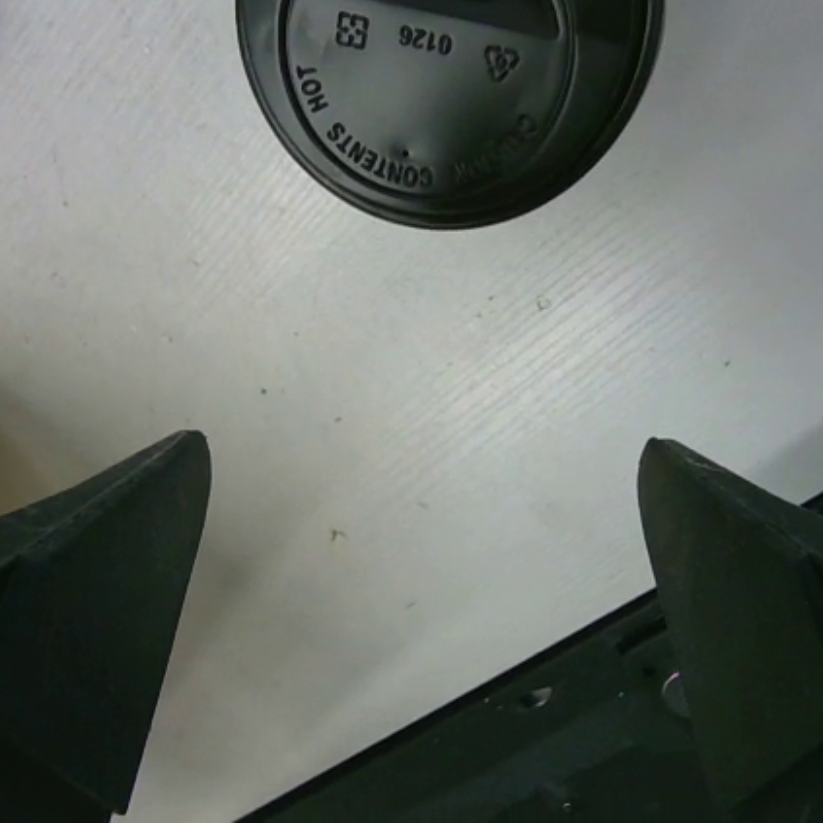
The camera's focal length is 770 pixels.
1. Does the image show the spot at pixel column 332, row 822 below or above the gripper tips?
In the image, the spot at pixel column 332, row 822 is below the gripper tips.
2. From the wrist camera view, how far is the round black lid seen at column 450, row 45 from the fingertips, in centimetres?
Looks like 8.0 centimetres.
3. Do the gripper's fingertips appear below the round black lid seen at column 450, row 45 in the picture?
Yes.
